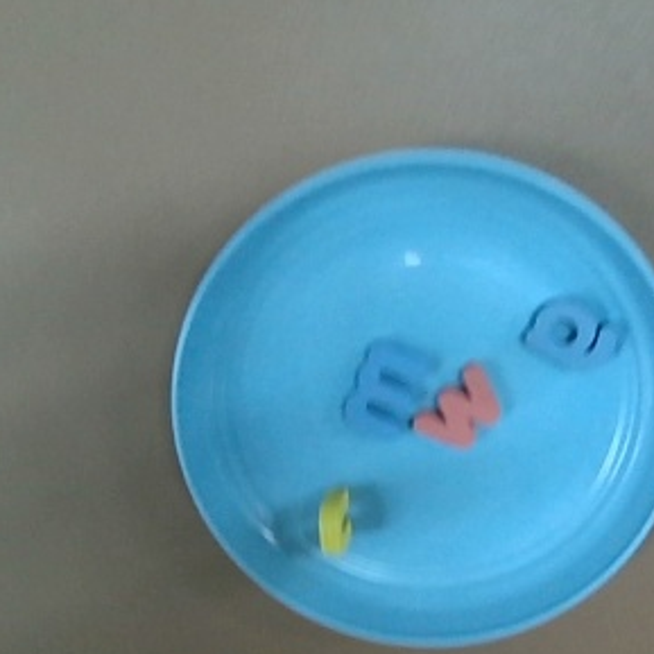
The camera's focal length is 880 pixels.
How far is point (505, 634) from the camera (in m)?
0.360
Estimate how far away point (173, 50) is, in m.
0.321
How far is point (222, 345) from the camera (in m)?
0.340
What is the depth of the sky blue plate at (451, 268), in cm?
35.1
